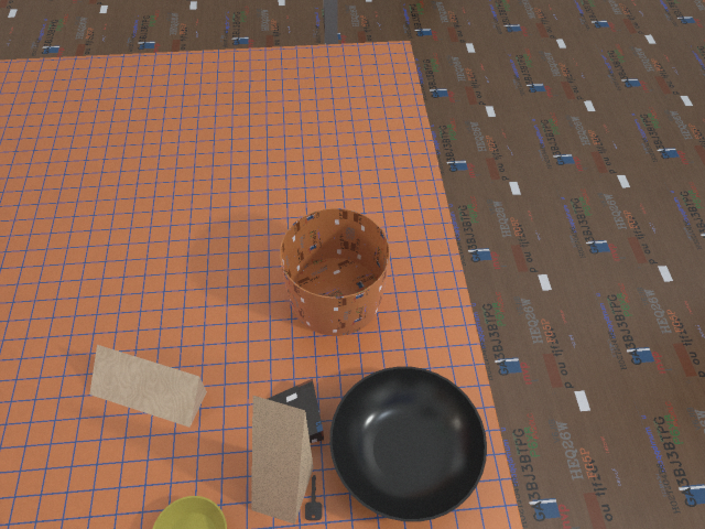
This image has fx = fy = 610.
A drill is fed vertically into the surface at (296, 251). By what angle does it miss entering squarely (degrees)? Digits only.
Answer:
87
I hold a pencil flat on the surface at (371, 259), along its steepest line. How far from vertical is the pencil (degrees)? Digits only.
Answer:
5
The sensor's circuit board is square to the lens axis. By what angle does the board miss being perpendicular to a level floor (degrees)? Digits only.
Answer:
56
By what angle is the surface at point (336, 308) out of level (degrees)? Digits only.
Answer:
89
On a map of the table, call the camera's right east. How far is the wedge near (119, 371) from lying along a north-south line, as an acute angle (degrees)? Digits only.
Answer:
73
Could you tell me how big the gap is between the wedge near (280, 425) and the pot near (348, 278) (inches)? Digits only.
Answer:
6.7
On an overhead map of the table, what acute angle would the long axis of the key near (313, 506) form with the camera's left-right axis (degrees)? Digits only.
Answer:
89
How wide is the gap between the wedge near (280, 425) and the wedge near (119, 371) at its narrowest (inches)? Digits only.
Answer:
4.4
